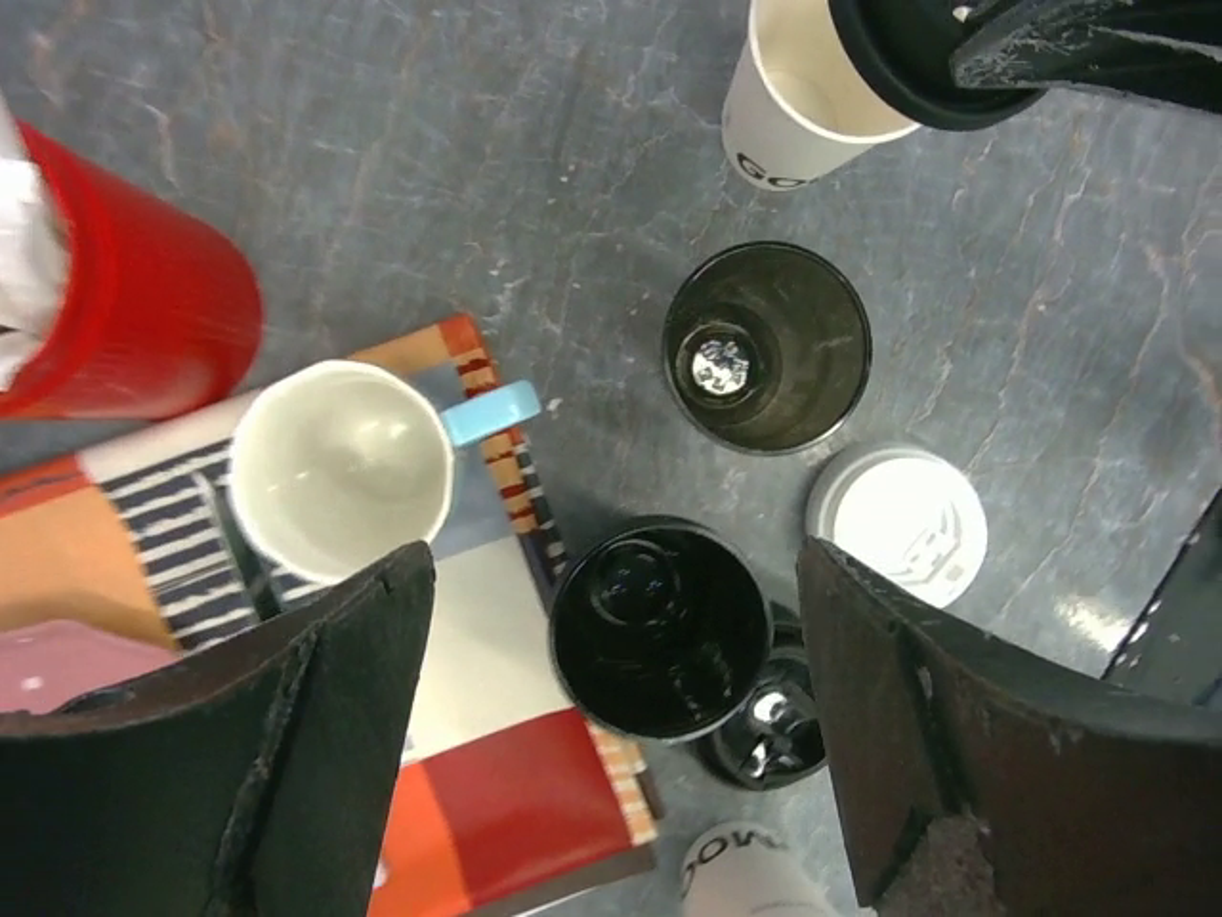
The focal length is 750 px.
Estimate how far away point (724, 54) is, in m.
0.395
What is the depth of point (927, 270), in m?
0.411
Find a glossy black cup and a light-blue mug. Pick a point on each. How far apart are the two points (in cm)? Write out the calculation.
Glossy black cup: pixel (659, 616), depth ≈ 38.1 cm
Light-blue mug: pixel (340, 453), depth ≈ 28.1 cm
Difference across the image ≈ 14.9 cm
Depth difference = 38.1 − 28.1 = 10.0 cm
Total distance = √(difference across the image² + depth difference²) = √(14.9² + 10.0²) = 17.9 cm
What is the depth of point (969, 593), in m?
0.422
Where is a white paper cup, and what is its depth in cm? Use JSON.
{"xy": [804, 142], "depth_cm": 30.6}
